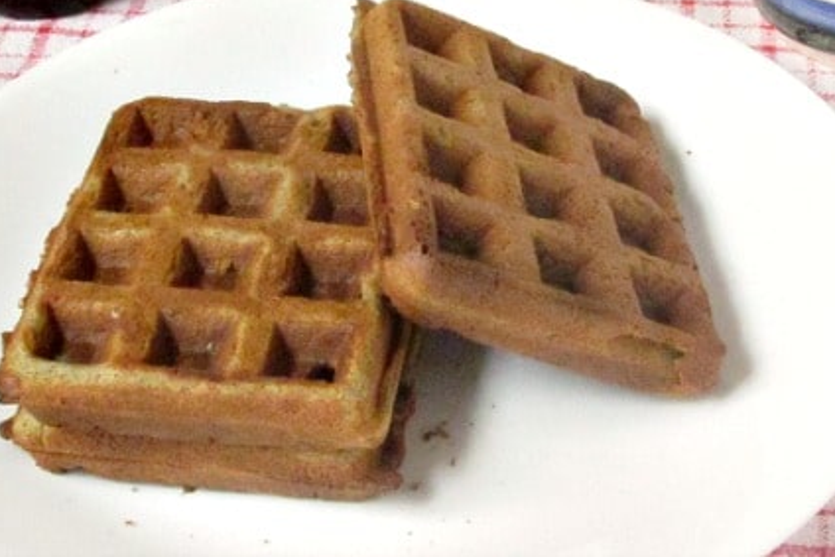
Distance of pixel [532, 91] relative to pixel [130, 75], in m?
0.132m.
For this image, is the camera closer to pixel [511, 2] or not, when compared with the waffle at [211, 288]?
No.
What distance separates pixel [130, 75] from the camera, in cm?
68.2cm.
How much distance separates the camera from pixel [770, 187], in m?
0.649m.
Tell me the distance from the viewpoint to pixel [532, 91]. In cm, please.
65.1cm.
